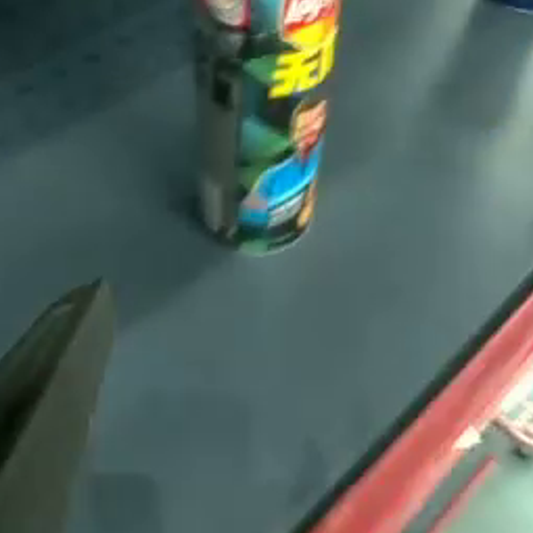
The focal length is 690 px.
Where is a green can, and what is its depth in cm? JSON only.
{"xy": [266, 105], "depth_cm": 30.7}
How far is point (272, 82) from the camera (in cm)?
29.7
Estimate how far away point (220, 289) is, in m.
0.385
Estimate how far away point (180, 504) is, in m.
0.316
